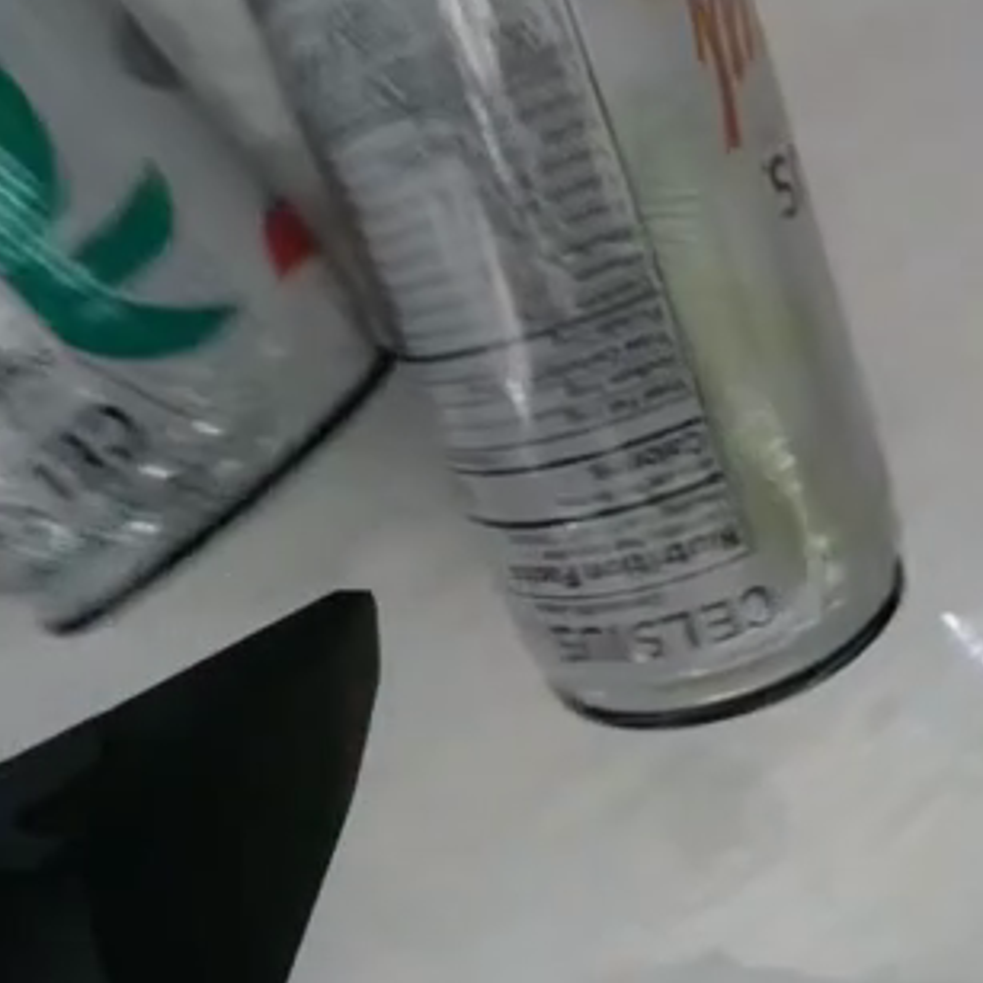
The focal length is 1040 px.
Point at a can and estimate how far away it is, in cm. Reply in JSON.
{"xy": [113, 357], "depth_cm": 10.1}
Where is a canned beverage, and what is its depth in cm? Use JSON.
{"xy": [507, 14], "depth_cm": 9.7}
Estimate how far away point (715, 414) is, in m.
0.112
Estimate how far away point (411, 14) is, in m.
0.096
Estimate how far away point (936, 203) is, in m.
0.175
